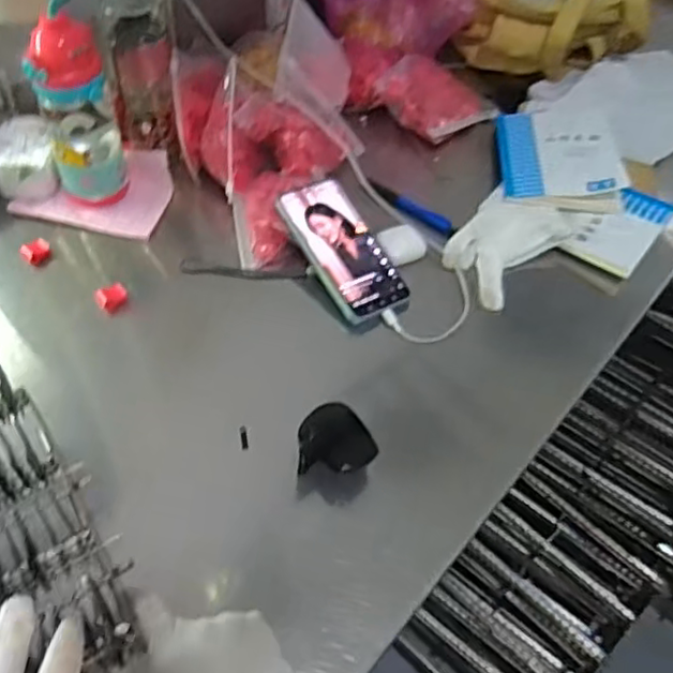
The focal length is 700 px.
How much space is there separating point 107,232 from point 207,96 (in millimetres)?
186

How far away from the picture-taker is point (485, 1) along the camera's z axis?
0.888 meters

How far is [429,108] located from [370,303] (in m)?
0.308

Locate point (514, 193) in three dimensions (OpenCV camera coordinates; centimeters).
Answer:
(19.1, -15.6, 79.9)

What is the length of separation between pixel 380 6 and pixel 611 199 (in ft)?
1.250

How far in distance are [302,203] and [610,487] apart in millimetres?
699

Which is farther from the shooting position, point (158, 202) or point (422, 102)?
point (422, 102)

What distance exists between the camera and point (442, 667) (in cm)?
121.3

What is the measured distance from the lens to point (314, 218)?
2.358 feet

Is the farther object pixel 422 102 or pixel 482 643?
pixel 482 643

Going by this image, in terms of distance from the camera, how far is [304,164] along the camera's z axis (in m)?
0.774

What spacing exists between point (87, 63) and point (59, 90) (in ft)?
0.124

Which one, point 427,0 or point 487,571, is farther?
point 487,571

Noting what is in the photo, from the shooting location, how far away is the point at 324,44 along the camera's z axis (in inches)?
33.29

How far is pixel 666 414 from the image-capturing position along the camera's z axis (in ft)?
3.830

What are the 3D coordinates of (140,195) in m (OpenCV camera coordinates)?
(-0.229, -0.164, 0.793)

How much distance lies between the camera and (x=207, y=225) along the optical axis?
0.853 meters

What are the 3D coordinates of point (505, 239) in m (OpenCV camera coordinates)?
(0.173, -0.101, 0.764)

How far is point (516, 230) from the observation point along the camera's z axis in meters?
0.764

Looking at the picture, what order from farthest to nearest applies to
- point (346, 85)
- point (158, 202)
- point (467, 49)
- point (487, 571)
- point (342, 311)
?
point (487, 571) → point (467, 49) → point (346, 85) → point (158, 202) → point (342, 311)

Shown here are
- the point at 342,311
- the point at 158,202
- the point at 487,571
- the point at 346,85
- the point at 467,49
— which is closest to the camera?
the point at 342,311

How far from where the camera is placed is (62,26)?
639mm

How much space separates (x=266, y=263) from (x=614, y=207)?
0.377 m
